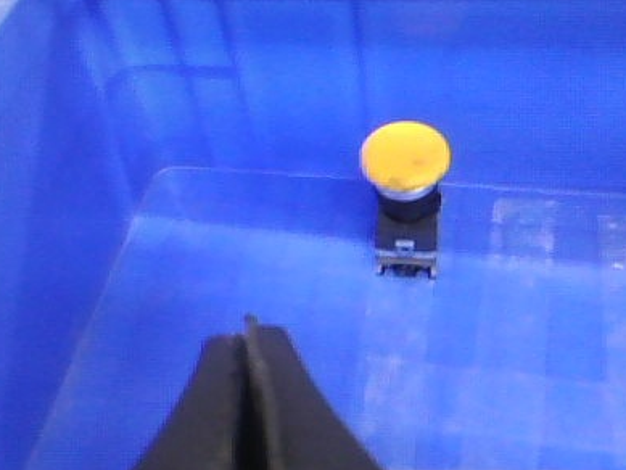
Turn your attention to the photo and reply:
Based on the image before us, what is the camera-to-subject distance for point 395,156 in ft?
1.154

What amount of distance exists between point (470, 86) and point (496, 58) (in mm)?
19

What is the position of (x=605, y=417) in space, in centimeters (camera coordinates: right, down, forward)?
(12.2, 7.6, 35.9)

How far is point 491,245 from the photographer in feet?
1.351

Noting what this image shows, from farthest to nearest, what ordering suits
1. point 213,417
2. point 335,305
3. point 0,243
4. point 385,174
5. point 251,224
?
point 251,224
point 335,305
point 385,174
point 0,243
point 213,417

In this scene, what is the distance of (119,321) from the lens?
40.7 centimetres

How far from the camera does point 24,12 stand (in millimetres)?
327

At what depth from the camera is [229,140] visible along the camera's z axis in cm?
43.9

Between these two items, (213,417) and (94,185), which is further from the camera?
(94,185)

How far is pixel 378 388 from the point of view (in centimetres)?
37.7

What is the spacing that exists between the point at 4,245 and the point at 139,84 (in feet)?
0.421

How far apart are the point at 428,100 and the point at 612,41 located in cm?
8.3

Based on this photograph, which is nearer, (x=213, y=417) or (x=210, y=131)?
(x=213, y=417)

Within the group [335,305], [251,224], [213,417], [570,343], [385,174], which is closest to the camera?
[213,417]

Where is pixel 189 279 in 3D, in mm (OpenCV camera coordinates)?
(-66, 24, 419)

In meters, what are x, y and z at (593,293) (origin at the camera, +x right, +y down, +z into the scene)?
(0.130, 0.027, 0.391)

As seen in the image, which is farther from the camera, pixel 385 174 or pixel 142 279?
pixel 142 279

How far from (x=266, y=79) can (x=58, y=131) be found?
0.107 metres

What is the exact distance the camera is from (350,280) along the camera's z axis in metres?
0.409

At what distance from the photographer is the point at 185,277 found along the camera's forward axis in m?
0.420

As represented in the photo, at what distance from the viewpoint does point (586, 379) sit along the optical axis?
1.209 ft

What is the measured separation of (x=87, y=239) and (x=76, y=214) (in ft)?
0.059

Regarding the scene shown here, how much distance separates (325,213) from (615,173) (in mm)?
144
